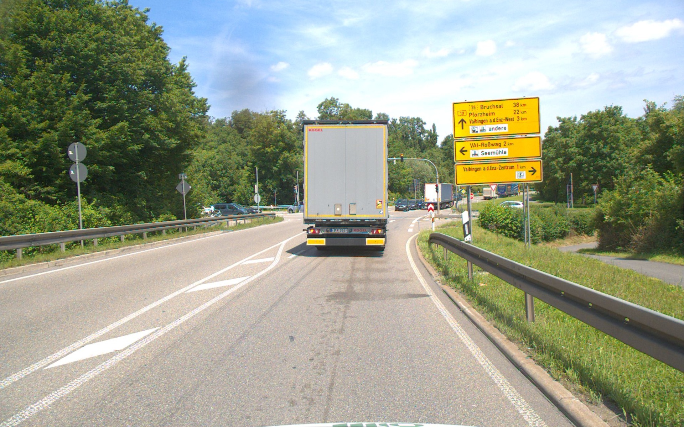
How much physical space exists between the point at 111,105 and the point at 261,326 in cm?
1886

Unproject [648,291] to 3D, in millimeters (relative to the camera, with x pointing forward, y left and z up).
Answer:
(8822, -4609, -1200)

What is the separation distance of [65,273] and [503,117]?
14619 millimetres

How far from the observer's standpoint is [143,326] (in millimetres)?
7294

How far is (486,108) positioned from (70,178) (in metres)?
15.6

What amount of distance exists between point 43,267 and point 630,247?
24915 millimetres

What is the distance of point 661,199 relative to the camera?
23872 millimetres

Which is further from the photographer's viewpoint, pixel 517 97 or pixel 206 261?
pixel 517 97

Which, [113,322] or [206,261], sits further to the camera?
[206,261]

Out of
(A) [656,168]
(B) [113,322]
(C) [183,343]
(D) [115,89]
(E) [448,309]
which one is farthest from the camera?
(A) [656,168]

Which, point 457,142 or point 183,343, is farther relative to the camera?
point 457,142

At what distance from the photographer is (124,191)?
1060 inches

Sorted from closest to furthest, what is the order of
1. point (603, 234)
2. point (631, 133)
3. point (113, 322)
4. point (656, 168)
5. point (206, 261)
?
point (113, 322)
point (206, 261)
point (656, 168)
point (603, 234)
point (631, 133)

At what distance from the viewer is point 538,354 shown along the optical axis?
5.62 meters

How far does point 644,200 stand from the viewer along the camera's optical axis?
26789 millimetres

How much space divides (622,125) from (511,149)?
63.8 m

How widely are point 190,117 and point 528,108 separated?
52.3 ft

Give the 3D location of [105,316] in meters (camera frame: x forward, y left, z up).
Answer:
(8.07, 3.39, -1.42)

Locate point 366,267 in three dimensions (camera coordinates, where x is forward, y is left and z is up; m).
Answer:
(14.64, -0.48, -1.40)

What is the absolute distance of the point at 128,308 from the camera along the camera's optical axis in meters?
8.58

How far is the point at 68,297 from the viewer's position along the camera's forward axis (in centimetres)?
958

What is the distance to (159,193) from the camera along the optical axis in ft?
101

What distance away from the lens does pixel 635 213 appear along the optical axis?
27.2 meters
